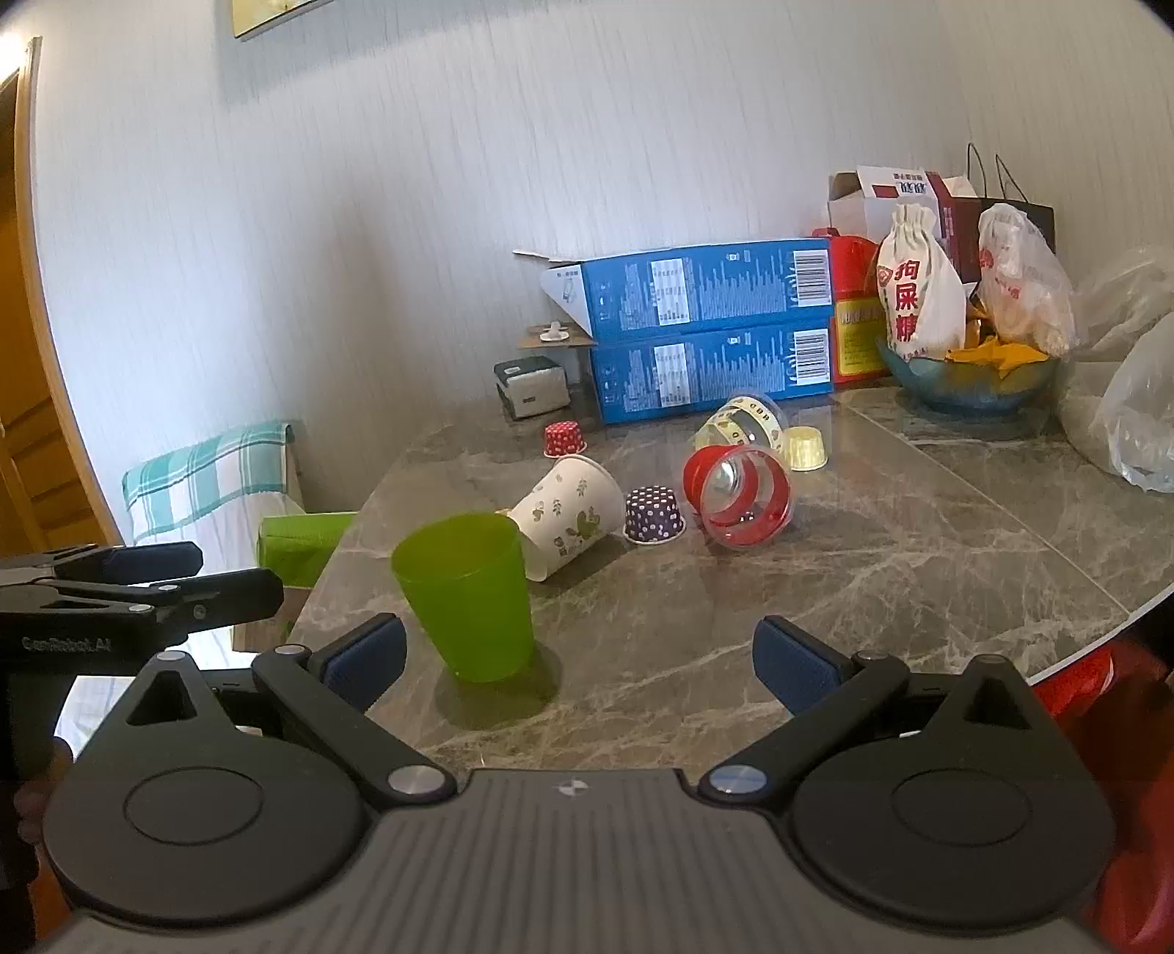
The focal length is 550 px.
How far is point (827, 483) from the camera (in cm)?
45.4
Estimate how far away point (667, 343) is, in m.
0.65
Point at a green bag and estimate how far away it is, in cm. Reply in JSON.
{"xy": [295, 544], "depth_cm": 58.6}
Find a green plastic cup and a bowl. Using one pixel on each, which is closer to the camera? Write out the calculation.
Green plastic cup: pixel (486, 588), depth ≈ 28.0 cm
Bowl: pixel (943, 385), depth ≈ 49.3 cm
Depths: 28.0 < 49.3
Closer to the camera: green plastic cup
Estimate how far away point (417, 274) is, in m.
0.84
